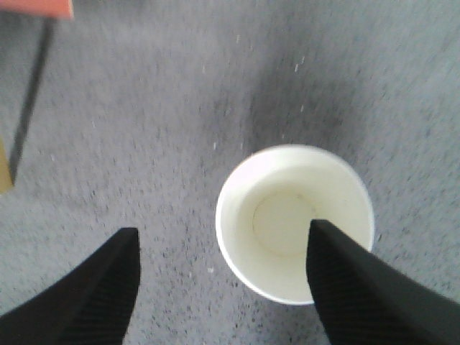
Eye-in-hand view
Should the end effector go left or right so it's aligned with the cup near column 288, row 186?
right

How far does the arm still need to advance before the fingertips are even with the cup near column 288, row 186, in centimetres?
14.6

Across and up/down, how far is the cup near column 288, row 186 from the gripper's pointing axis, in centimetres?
right 5.3, down 5.0

